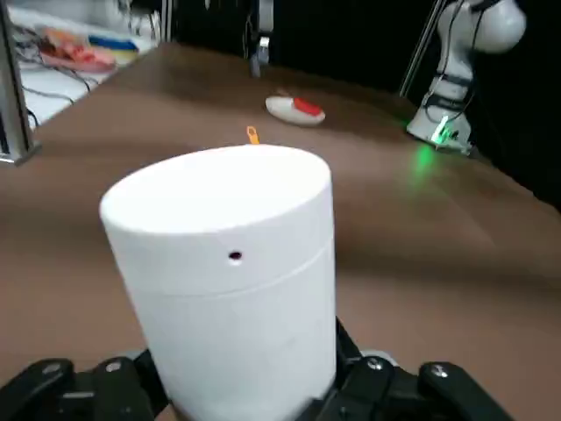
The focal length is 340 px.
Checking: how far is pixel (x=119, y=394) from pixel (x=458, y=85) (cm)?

115.4 cm

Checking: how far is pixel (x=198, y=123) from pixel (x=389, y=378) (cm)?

78.4 cm

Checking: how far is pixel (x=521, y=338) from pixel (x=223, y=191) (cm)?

52.3 cm

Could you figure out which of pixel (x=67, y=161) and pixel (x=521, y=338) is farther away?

pixel (x=67, y=161)

